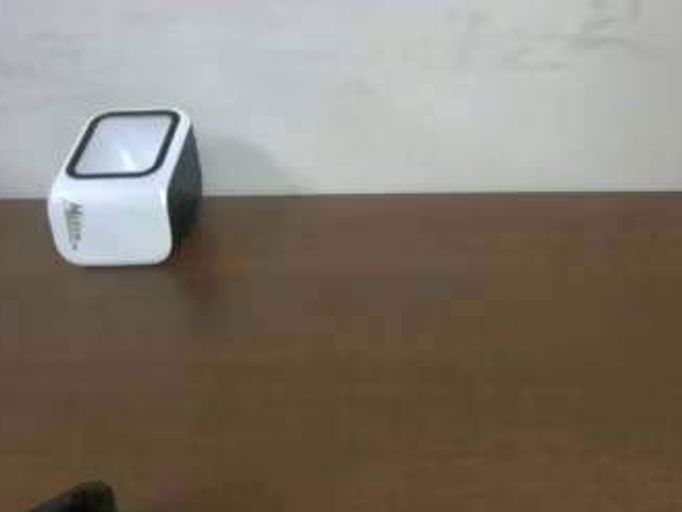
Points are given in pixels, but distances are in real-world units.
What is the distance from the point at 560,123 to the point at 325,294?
10.67 inches

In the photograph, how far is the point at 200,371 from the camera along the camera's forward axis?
0.414 metres

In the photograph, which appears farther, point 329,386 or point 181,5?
point 181,5

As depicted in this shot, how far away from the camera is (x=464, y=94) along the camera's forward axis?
0.585 m

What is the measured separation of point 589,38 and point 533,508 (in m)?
0.410

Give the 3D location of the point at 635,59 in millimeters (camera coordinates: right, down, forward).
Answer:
(250, -168, 546)

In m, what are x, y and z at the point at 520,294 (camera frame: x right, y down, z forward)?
(0.124, 0.026, 0.452)

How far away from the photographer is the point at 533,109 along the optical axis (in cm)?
58.0

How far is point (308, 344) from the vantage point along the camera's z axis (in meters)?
0.428

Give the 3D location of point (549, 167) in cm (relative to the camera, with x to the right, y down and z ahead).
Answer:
(19.2, -8.1, 60.1)

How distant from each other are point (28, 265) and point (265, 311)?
0.703 feet

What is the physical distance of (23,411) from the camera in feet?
1.318

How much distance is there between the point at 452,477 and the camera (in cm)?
31.5

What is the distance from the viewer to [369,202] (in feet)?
2.019

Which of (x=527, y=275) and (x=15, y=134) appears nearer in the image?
(x=527, y=275)

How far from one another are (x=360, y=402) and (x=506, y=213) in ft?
0.872

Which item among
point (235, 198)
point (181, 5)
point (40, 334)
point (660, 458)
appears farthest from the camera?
point (235, 198)

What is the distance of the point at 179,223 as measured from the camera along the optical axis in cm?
56.0

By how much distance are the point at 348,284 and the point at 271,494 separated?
196 mm

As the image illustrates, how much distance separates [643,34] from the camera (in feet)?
1.759

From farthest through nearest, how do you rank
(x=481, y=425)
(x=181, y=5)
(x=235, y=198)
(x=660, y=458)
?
(x=235, y=198) > (x=181, y=5) > (x=481, y=425) > (x=660, y=458)

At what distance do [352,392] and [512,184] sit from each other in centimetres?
31.3

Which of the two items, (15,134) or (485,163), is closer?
(485,163)
